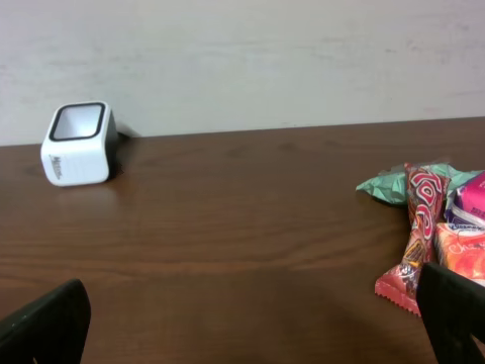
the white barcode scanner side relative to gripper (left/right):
Left.
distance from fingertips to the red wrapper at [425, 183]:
315 millimeters.
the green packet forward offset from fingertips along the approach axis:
280 millimeters.
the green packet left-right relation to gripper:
Right.
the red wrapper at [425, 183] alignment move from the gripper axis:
190 millimeters to the right; 73 millimeters down.
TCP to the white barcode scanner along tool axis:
343 millimeters.
